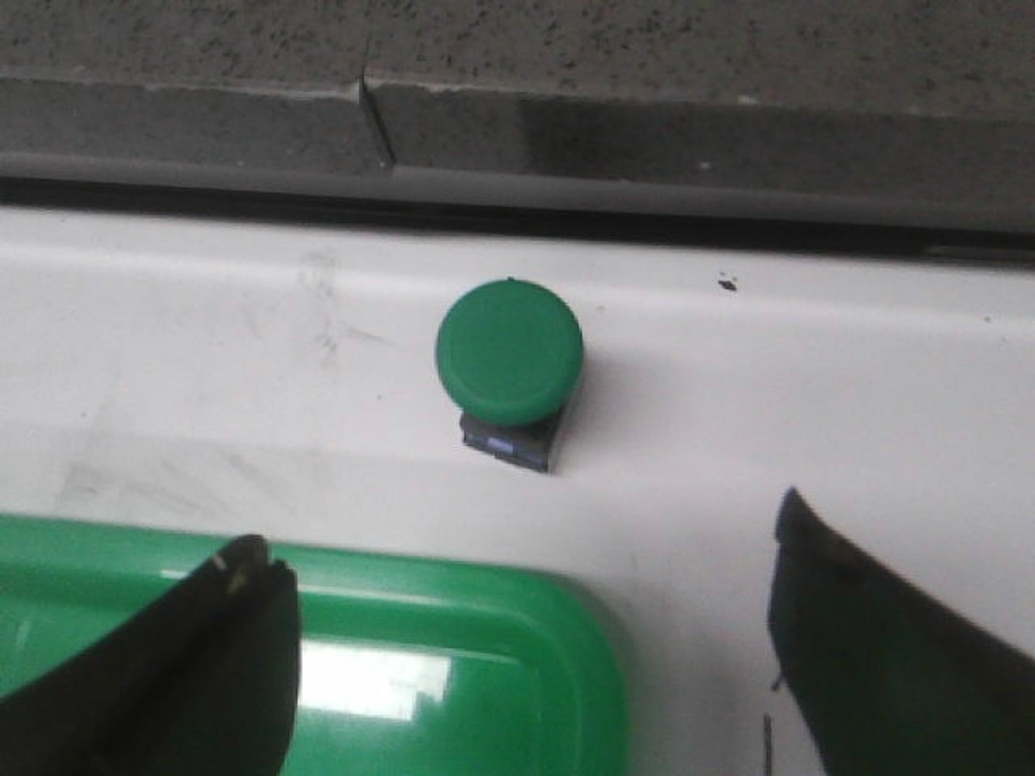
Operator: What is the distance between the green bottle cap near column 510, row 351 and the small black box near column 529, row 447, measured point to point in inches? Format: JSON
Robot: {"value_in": 1.8}
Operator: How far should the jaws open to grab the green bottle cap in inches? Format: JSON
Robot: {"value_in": 1.5}
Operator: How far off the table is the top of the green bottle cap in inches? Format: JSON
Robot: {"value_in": 2.8}
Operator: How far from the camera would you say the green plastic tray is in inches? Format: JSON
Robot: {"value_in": 9.7}
